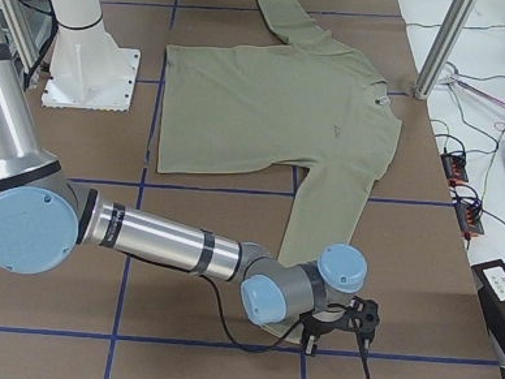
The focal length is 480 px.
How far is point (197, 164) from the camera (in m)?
1.287
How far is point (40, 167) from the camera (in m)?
0.603
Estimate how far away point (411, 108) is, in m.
1.413
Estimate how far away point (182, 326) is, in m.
1.033
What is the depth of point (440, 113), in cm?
155.4
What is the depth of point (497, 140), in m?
1.482
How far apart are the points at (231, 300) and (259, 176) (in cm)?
36.0
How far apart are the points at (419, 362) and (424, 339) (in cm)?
5.7
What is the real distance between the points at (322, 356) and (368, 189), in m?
0.462
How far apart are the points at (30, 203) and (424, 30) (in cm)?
172.9
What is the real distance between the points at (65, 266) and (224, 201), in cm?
41.7
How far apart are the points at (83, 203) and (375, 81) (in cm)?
107.4
